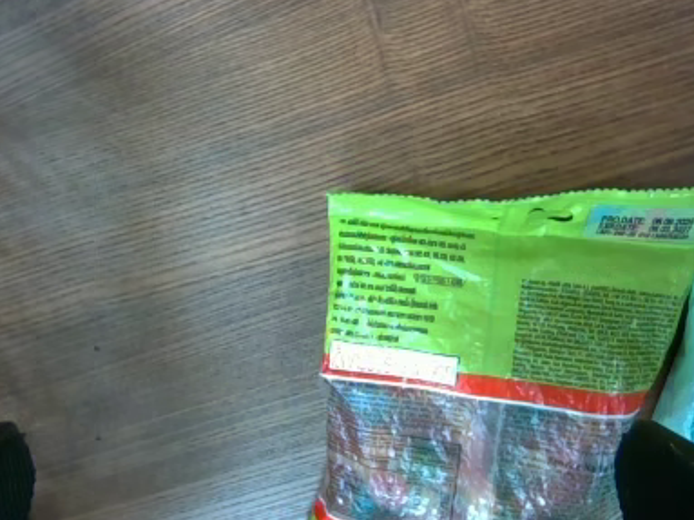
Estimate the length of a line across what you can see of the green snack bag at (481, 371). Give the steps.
Physical span ≈ 12.1 cm
Edge pixels: (325, 359), (649, 384)
Span in the image = √((649 - 325)² + (384 - 359)²) = 325 px
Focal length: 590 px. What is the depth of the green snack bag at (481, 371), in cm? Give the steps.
Depth = focal length × physical span / span in the image = 590 × 12.1 / 325 = 22.0 cm
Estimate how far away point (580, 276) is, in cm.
21.6
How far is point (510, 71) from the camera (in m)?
0.237
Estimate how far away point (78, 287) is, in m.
0.275
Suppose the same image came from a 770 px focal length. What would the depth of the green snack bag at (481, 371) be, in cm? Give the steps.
Depth = focal length × physical span / span in the image = 770 × 12.1 / 325 = 28.7 cm
